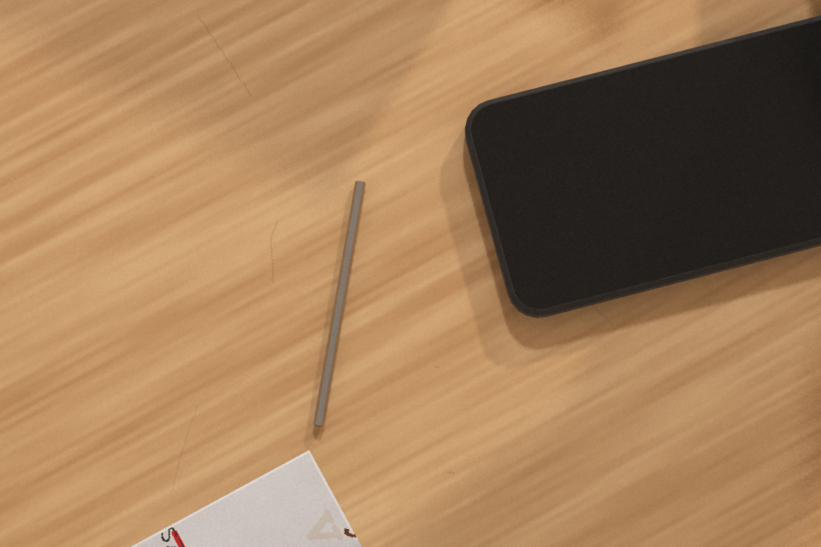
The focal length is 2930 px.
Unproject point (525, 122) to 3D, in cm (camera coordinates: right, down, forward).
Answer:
(3.8, -5.0, 97.9)

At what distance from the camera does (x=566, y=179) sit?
3.201 feet

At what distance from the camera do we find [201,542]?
93.6 cm

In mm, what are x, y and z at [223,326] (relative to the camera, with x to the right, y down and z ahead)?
(-62, 17, 975)

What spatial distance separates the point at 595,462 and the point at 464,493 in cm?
4.4

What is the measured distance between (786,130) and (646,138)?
0.05m

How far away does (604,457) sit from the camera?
968mm

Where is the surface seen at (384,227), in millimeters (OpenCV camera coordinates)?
(-9, -15, 981)

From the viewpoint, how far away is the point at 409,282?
3.208ft

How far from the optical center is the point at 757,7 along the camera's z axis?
3.264ft

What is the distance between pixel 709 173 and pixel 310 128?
134mm

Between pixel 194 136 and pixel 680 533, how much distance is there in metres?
0.21

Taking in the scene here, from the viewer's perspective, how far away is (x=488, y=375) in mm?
973

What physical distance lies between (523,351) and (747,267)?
80 millimetres

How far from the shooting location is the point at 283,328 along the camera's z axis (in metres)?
0.97

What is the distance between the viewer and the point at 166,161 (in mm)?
984

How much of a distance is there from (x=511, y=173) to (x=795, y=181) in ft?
0.31

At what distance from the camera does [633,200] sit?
975 mm
